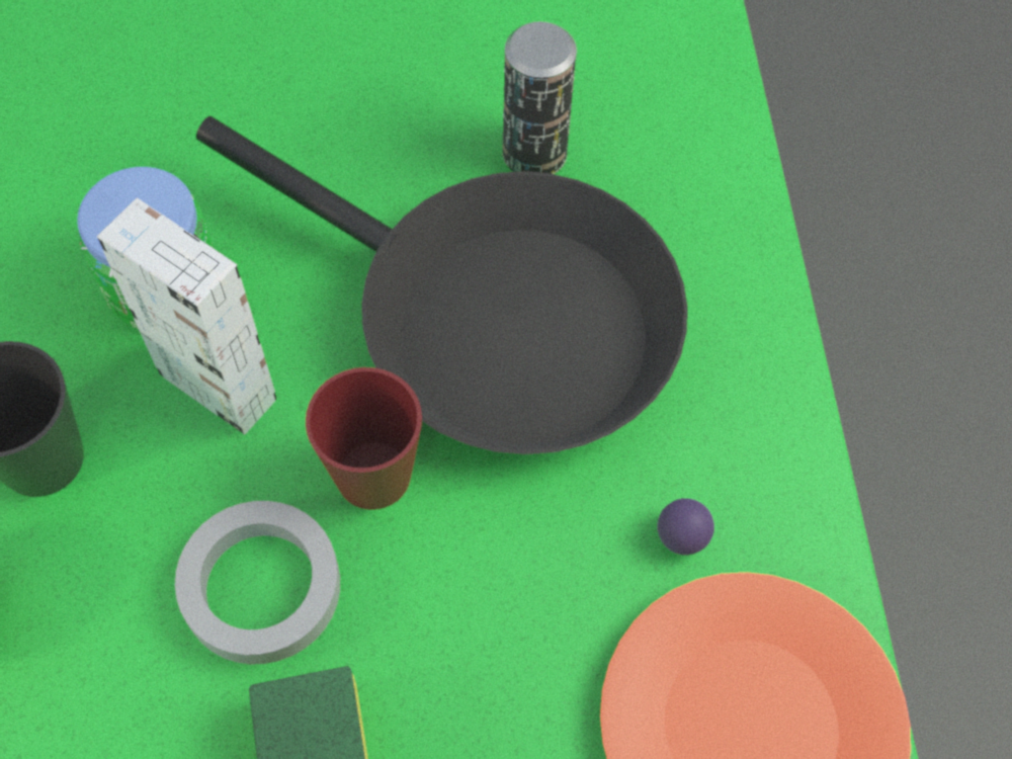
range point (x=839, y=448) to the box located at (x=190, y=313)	47.6 centimetres
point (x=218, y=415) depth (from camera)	100.6 centimetres
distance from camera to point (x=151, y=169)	99.0 centimetres
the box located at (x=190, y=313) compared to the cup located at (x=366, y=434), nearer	the box
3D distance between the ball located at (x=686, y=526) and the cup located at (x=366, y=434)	23.8 centimetres
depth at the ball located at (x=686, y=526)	93.4 centimetres
